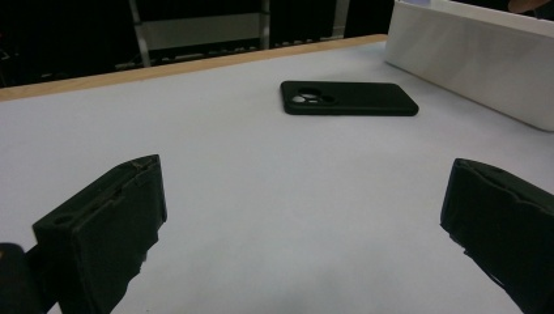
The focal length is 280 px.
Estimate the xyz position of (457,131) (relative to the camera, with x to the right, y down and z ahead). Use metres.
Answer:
(0.204, -0.029, 0.318)

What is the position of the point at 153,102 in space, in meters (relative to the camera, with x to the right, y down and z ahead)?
(-0.146, -0.065, 0.334)

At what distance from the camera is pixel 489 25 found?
0.334 m

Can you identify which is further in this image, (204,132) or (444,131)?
(444,131)

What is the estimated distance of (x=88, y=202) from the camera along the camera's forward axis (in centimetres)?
6.2

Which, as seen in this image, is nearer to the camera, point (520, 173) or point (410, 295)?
point (410, 295)

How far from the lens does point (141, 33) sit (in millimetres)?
1489

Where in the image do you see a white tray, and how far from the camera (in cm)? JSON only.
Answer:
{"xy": [476, 64], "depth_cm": 35.9}

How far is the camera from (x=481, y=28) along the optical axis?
0.342 metres

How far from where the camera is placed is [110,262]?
0.210 ft

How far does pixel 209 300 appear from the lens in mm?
159

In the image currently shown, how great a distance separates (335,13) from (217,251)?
2.788 meters

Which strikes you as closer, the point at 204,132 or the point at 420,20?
the point at 204,132

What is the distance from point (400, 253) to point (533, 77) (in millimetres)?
285

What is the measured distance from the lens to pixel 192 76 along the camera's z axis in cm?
40.0

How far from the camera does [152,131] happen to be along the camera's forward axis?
286 millimetres

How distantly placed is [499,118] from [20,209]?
0.487m

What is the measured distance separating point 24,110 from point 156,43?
1.469 m
